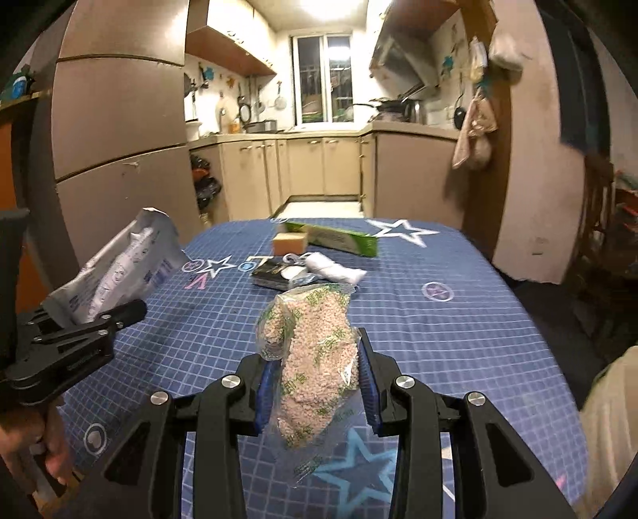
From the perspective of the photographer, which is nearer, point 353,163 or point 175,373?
point 175,373

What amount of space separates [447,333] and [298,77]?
3.484 metres

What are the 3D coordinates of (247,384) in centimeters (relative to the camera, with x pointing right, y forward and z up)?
(-2.6, 7.8, -4.0)

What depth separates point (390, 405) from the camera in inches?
2.71

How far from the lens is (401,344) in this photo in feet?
0.741

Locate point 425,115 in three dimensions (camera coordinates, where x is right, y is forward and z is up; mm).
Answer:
(679, 1216, 1000)

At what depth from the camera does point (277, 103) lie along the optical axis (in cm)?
257.0

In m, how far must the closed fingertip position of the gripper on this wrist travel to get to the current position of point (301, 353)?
0.031

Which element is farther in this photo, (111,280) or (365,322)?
(365,322)

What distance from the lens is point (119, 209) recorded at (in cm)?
50.8

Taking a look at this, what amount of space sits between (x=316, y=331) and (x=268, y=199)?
2.080 metres

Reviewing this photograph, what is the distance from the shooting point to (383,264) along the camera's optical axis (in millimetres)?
365

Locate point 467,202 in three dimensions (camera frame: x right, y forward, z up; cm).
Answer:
(80.3, 110.3, 37.8)

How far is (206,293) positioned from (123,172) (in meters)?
0.538

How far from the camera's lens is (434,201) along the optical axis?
116.0 cm

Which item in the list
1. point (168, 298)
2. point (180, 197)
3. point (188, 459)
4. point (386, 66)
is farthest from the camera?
point (386, 66)

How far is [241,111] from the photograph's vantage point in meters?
2.211

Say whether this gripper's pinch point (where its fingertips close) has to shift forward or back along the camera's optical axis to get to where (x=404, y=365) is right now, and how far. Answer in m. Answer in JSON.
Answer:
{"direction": "forward", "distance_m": 0.074}

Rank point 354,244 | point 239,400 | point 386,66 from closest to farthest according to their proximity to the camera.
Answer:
point 239,400, point 354,244, point 386,66

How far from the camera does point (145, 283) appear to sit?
168 mm

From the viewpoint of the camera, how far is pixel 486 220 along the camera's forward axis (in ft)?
3.191

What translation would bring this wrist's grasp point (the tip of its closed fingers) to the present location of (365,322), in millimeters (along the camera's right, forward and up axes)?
(50, 131, -18)

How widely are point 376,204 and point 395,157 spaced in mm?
268

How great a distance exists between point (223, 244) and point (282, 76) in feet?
10.233

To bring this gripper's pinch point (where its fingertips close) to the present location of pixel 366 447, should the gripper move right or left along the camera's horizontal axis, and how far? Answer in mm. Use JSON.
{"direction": "right", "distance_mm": 32}

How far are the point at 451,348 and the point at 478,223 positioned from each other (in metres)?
1.120
